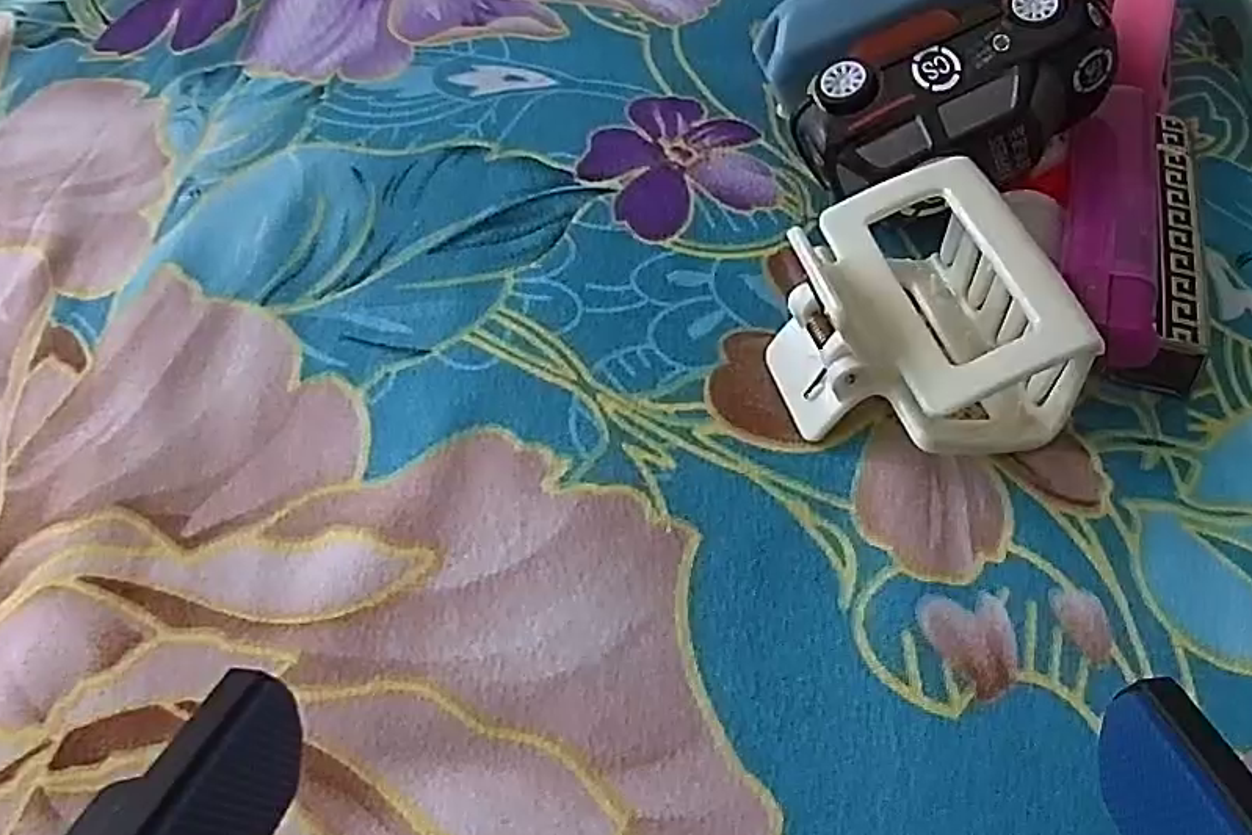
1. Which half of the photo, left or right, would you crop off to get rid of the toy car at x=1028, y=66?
right
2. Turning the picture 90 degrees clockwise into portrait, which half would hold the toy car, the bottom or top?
bottom
